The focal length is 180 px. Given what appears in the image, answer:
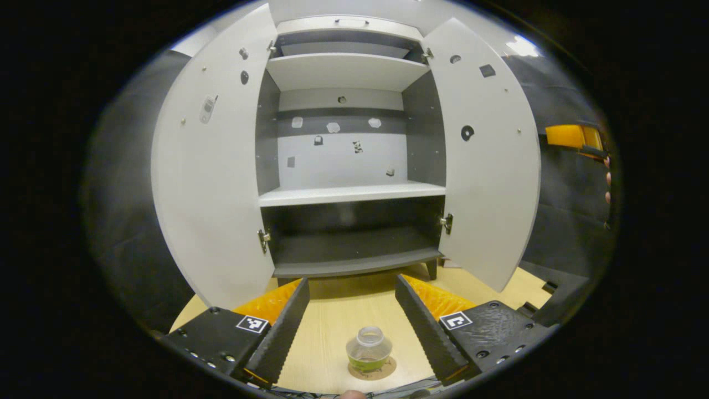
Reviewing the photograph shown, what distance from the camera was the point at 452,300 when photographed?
0.285ft

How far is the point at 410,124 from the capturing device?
57.1 cm

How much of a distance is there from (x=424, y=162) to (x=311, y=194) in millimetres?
366

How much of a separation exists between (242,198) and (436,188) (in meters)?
0.437

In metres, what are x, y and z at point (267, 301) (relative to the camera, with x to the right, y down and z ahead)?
(-0.060, 0.079, 0.095)

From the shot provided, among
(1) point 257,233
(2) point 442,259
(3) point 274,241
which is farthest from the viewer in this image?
(2) point 442,259

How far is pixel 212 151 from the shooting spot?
0.174 m

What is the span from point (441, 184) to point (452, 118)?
8.04 inches

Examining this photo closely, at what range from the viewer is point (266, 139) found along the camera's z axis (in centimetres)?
42.7

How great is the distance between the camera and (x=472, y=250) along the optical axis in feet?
1.012

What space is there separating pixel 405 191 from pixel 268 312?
372 mm

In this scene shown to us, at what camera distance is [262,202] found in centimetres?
34.4

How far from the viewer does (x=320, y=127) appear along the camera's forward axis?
566mm

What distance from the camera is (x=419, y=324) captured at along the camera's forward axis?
3.11 inches

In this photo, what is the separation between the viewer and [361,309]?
38.0cm

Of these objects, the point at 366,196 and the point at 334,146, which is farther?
the point at 334,146

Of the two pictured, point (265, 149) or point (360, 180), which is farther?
point (360, 180)

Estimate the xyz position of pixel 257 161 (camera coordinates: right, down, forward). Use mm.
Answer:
(-224, -106, 360)

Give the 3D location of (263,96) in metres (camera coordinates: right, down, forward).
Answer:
(-0.239, -0.314, 0.344)

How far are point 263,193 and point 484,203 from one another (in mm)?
508

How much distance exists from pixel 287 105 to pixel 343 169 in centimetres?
34.6

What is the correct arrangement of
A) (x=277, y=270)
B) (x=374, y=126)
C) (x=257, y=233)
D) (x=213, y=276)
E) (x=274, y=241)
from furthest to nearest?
(x=374, y=126), (x=274, y=241), (x=277, y=270), (x=257, y=233), (x=213, y=276)

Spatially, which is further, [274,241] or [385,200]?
[385,200]
